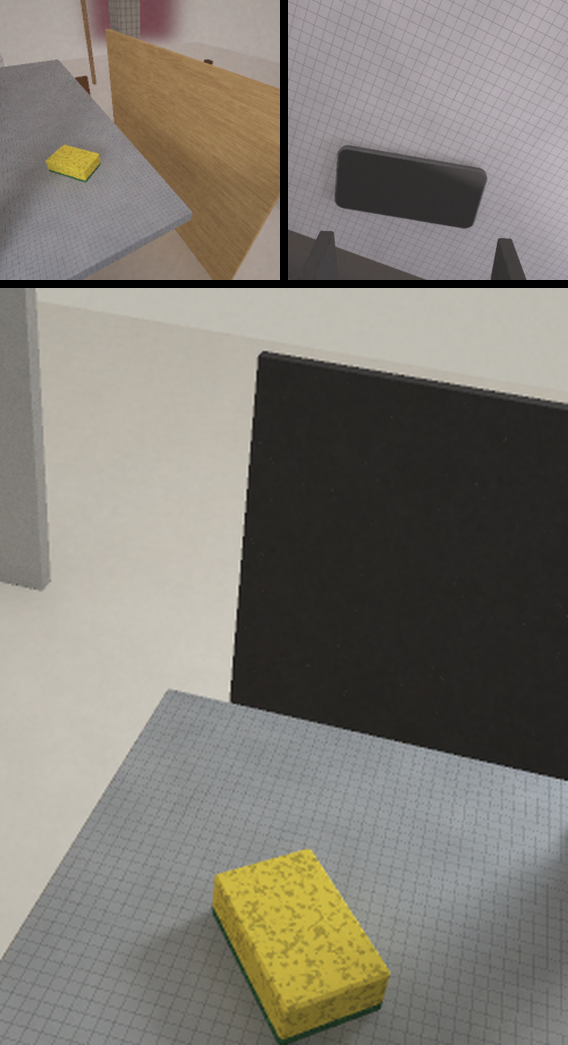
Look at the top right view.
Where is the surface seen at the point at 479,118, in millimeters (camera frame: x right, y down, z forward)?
(49, -20, 302)

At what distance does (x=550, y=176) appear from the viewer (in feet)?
1.063

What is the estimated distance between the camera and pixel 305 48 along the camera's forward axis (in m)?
0.281

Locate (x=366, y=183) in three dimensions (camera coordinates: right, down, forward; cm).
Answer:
(-6.4, 4.5, 32.3)

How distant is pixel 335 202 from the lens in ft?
1.092

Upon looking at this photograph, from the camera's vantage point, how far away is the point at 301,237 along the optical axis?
40.7cm

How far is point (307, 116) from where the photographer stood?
0.305m

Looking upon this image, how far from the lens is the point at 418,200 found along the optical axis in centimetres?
32.9

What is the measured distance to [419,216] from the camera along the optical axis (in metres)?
0.337

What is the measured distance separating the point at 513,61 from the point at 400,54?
0.100 m

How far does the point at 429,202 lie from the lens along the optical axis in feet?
1.083

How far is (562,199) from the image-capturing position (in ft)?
1.096

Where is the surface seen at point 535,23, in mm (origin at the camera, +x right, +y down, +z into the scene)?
(90, -97, 270)
